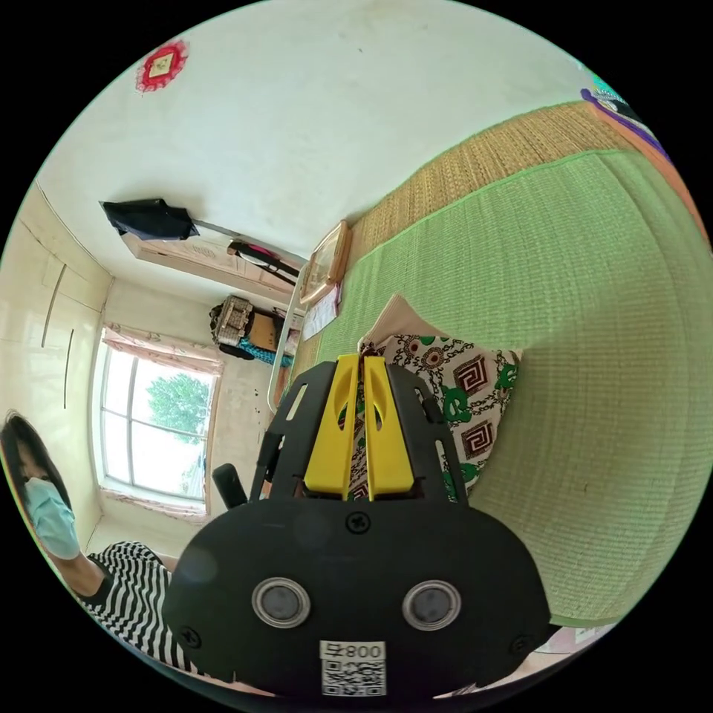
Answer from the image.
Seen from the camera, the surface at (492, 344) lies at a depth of 286 mm.
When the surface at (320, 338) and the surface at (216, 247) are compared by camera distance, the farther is the surface at (216, 247).
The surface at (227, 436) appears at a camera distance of 2605 mm.
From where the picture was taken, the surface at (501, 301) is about 283 mm away.
